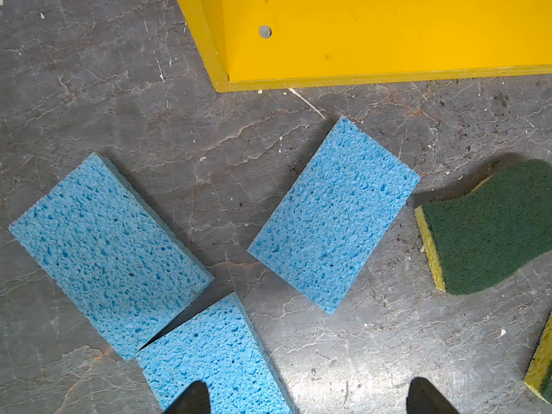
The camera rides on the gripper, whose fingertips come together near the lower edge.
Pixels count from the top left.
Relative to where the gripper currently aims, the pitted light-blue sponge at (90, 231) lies 6 inches left and 0 inches up.
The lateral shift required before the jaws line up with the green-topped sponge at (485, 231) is 5 inches right.
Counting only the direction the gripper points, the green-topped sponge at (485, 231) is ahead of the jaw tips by 5 inches.
